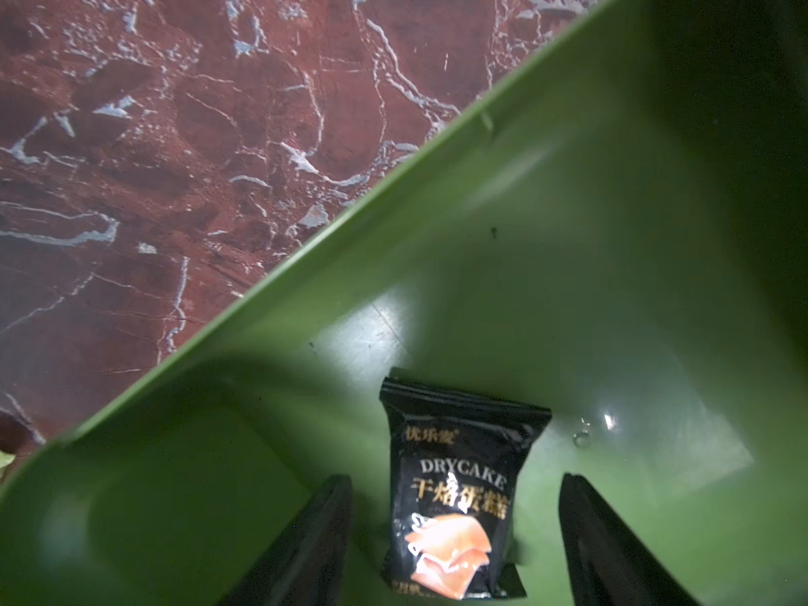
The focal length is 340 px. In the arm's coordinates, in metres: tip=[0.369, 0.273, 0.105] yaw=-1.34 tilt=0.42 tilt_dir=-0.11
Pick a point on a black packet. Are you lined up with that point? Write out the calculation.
Black packet: at (464, 436)
Spot straight below the gripper: (450, 465)
Gap right in the image: about 0.005 m
Gap up in the image: about 0.008 m
Image right, in the arm's axes = (cos(yaw), sin(yaw)) = (cos(-1.34), sin(-1.34)) = (0.229, -0.973)
Image up, in the arm's axes = (-sin(yaw), cos(yaw)) = (0.973, 0.229)
Move = gap right * image right + gap up * image up = 0.005 * (0.229, -0.973) + 0.008 * (0.973, 0.229) = (0.009, -0.003) m
Target = tip + move = (0.369, 0.273) + (0.009, -0.003) = (0.378, 0.270) m
Length of the move = sqrt(0.009^2 + (-0.003)^2) = 0.009 m
Lined up (within 0.02 m)? 0.009 < 0.02, so yes
